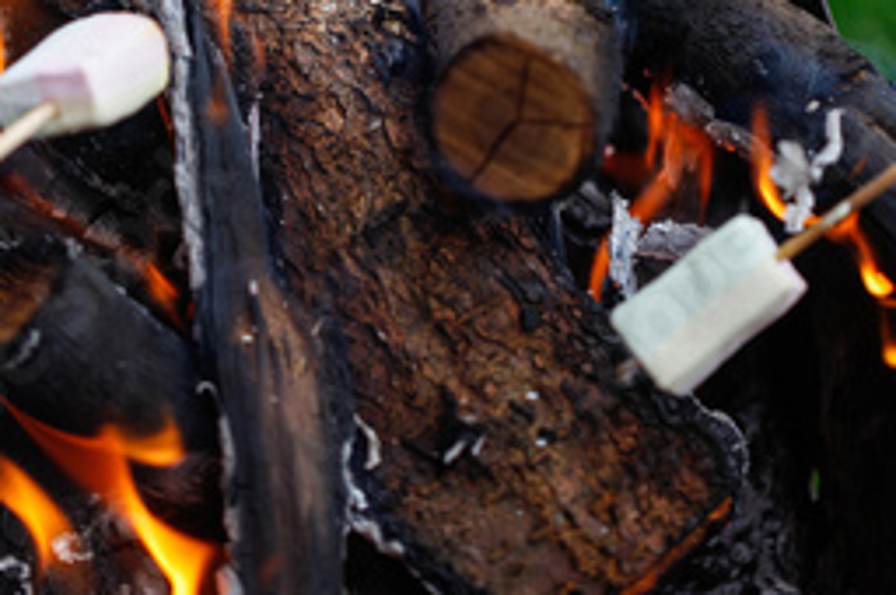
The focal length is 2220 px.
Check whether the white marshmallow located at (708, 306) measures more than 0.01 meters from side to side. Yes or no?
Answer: Yes.
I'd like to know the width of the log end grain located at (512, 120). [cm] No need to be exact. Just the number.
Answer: 4
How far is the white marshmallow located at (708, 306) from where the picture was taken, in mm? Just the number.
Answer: 462
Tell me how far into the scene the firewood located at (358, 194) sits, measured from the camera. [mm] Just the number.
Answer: 501
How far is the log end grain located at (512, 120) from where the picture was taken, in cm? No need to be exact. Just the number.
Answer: 48
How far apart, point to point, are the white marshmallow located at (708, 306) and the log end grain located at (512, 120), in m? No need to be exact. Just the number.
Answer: 0.06
